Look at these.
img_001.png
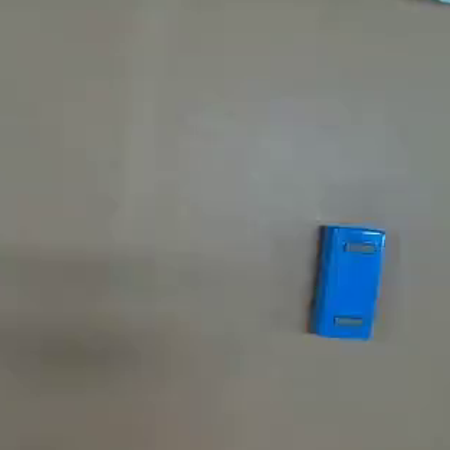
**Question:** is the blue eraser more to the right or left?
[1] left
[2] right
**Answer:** 2

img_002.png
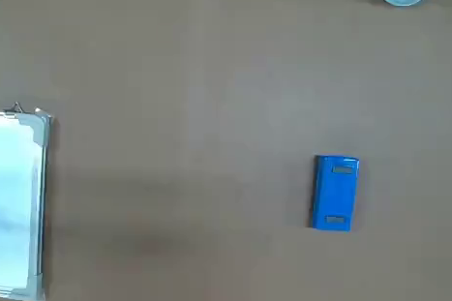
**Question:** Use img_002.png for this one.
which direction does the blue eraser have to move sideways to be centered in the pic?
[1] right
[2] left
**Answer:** 2

